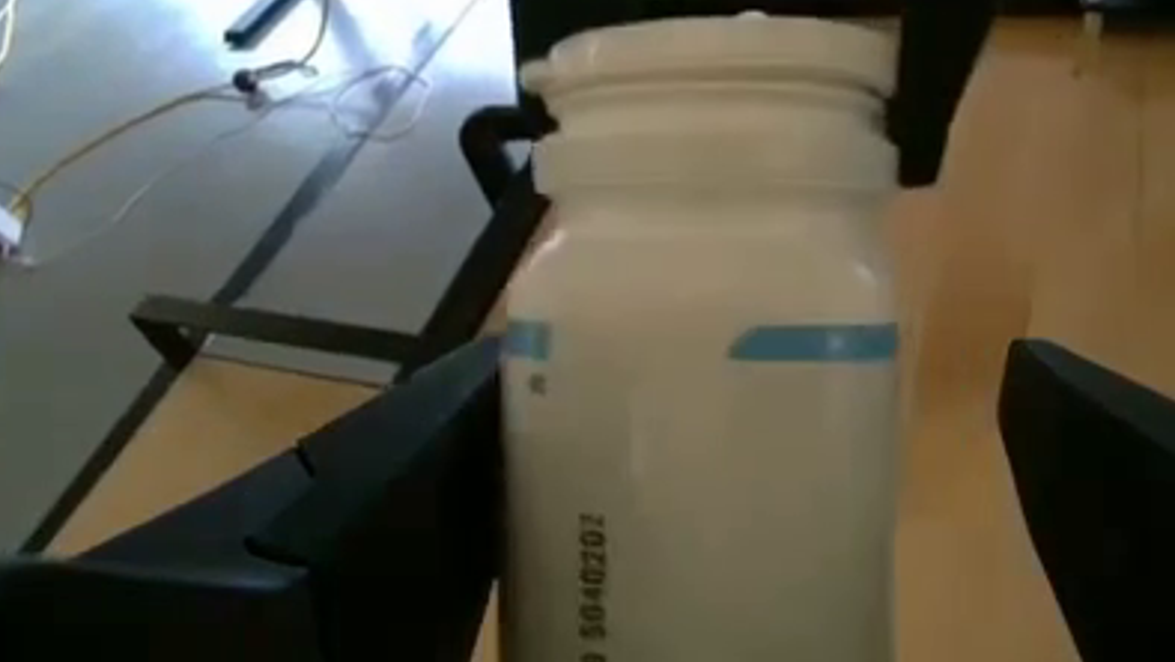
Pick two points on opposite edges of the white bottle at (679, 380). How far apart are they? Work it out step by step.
Actual size: about 3.5 cm
Edges: (505, 380), (893, 380)
Size in the image = 893 - 505 = 388 px
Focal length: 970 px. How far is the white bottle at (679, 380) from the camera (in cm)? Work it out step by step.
Depth = focal length * actual size / size in the image = 970 * 3.5 / 388 = 8.8 cm
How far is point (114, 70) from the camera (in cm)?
251.4
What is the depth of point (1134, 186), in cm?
52.2
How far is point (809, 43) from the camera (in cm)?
8.7
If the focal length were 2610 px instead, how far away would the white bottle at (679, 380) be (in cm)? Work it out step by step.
Depth = focal length * actual size / size in the image = 2610 * 3.5 / 388 = 23.5 cm
